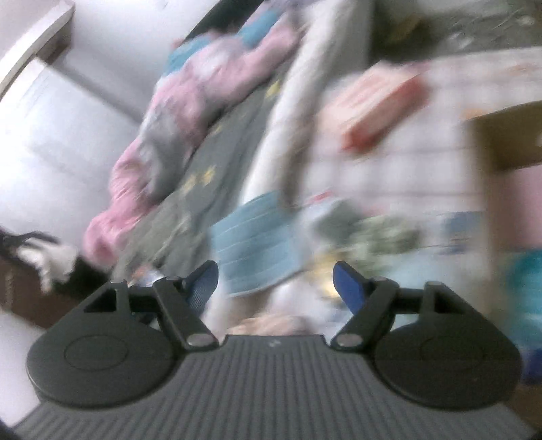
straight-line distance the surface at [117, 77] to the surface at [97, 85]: 321 millimeters
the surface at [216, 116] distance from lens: 967 millimeters
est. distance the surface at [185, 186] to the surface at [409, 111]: 764 millimeters
